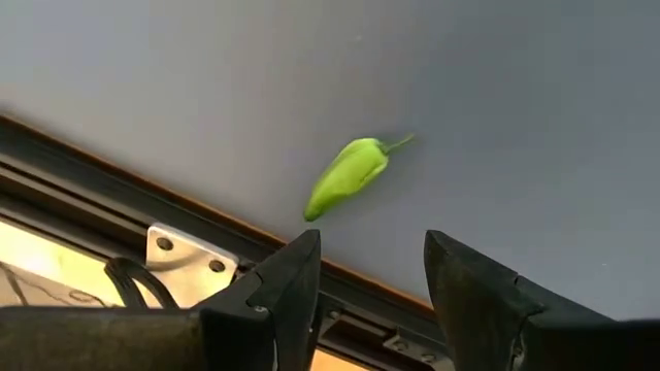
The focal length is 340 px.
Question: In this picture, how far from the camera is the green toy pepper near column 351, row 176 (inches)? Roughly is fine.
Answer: 6 inches.

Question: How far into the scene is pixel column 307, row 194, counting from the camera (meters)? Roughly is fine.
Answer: 0.17 meters.

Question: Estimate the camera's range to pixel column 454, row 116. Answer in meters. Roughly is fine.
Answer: 0.13 meters.

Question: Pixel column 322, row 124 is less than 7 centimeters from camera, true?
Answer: No.

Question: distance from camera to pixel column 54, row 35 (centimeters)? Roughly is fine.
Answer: 13 centimeters.

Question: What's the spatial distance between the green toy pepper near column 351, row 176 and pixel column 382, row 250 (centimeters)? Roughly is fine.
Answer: 6 centimeters.

